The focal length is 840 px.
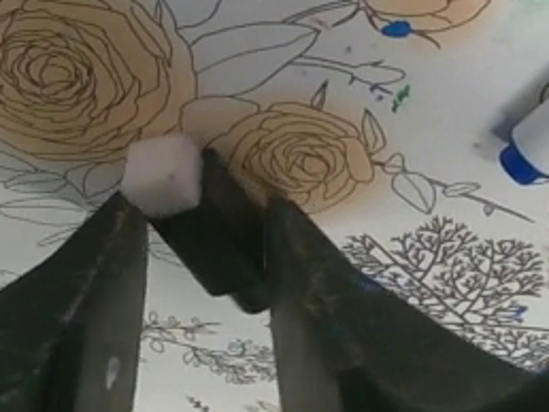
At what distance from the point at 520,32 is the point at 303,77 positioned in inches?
1.26

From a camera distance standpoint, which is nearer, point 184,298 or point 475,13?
point 475,13

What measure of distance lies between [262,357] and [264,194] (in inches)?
2.13

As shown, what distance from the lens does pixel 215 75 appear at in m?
0.126

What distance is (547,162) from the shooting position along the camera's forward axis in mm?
129

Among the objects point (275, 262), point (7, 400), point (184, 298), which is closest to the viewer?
point (7, 400)

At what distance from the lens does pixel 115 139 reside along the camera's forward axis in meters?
0.136

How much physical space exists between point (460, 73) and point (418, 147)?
0.055 ft

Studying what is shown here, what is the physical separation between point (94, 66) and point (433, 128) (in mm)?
55

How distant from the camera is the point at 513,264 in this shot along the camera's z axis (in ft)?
0.535

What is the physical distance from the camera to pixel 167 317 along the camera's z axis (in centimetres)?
17.6

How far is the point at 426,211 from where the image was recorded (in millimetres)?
151

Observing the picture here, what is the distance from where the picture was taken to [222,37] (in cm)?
12.1

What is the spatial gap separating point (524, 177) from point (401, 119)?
0.021 meters

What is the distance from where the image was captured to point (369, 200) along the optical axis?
0.149 m

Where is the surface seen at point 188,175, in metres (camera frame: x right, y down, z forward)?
(-0.014, -0.005, 0.133)

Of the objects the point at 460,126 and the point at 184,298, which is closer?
the point at 460,126

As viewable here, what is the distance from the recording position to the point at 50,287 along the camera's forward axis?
98 millimetres

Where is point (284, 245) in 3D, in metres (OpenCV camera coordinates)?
(0.001, 0.005, 0.116)

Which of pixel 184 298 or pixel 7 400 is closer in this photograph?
pixel 7 400

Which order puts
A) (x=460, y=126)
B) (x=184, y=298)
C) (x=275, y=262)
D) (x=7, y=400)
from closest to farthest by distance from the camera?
(x=7, y=400) < (x=275, y=262) < (x=460, y=126) < (x=184, y=298)

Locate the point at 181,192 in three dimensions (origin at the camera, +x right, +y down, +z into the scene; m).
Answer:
(-0.015, -0.002, 0.132)

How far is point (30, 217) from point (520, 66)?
0.088m
